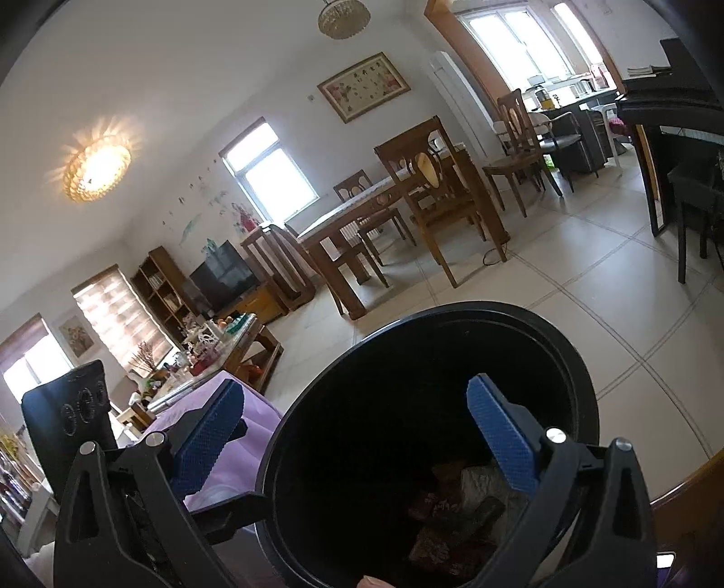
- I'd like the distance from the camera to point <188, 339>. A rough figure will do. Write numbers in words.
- two hundred forty-two centimetres
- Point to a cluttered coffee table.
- <212, 348>
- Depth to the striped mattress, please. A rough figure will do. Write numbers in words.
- no striped mattress in this image
